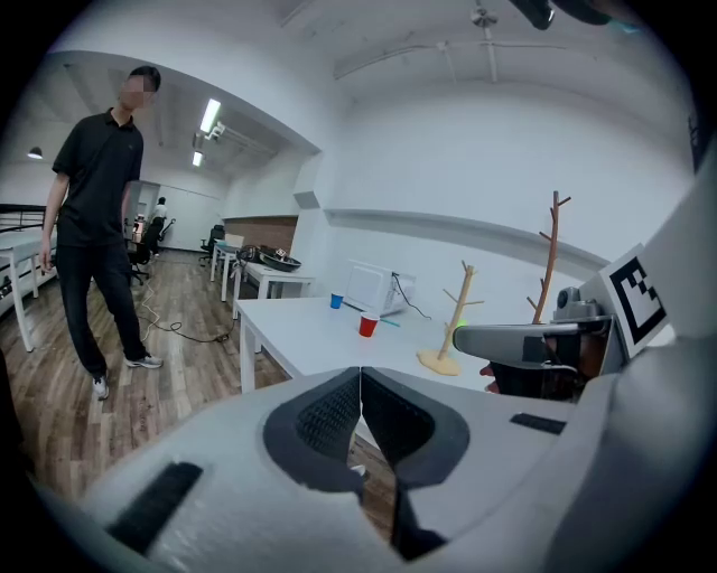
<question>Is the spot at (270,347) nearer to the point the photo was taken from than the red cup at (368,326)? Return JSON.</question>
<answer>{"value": true}</answer>
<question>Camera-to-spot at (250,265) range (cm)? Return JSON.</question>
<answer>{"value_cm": 137}</answer>
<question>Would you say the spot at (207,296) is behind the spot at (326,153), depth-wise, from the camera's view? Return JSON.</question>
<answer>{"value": true}</answer>
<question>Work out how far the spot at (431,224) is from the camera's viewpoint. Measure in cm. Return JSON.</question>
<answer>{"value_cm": 126}</answer>
